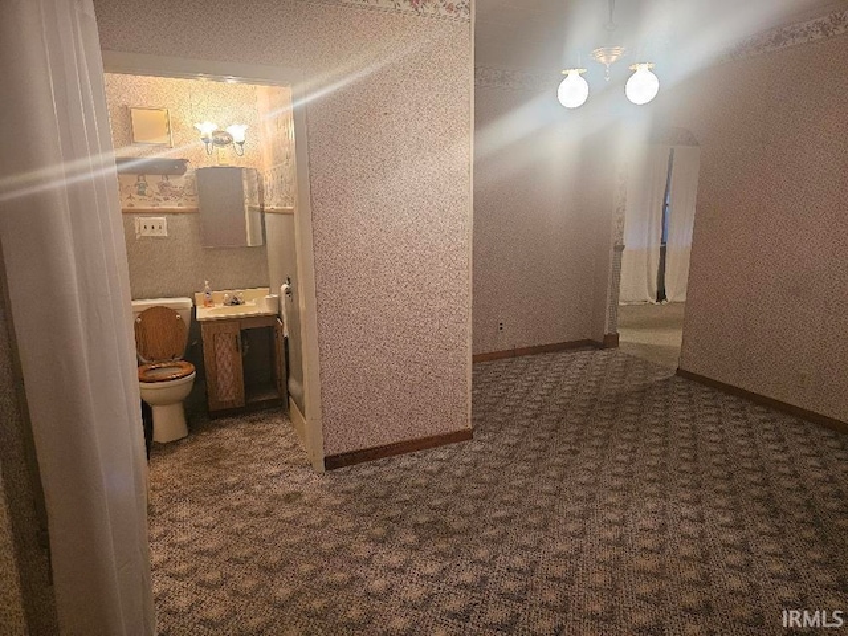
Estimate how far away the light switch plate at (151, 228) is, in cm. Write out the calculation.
Opposite edges: (135, 227), (167, 226)
Actual size ≈ 23.2 cm
Apparent size = √((167 − 135)² + (227 − 226)²) = 32 px
Focal length ≈ 550 px
Depth = focal length × actual size / apparent size = 550 × 23.2 / 32 = 398.8 cm
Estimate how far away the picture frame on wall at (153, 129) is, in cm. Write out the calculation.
Opposite edges: (130, 127), (171, 127)
Actual size ≈ 27.7 cm
Apparent size = 171 − 130 = 41 px
Depth = focal length × actual size / apparent size = 550 × 27.7 / 41 = 371.6 cm
